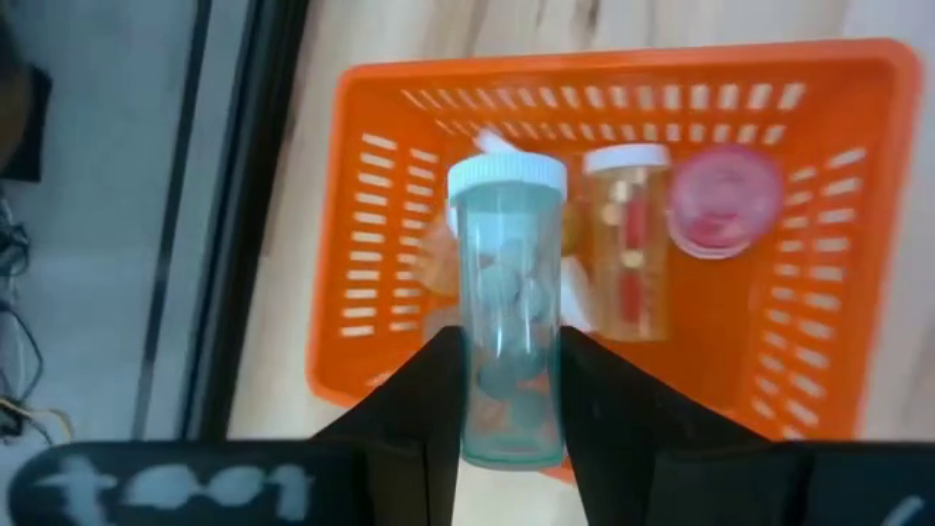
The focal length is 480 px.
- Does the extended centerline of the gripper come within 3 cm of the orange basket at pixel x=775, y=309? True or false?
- false
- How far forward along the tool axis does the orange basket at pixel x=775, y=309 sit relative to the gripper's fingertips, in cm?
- 3.3 cm
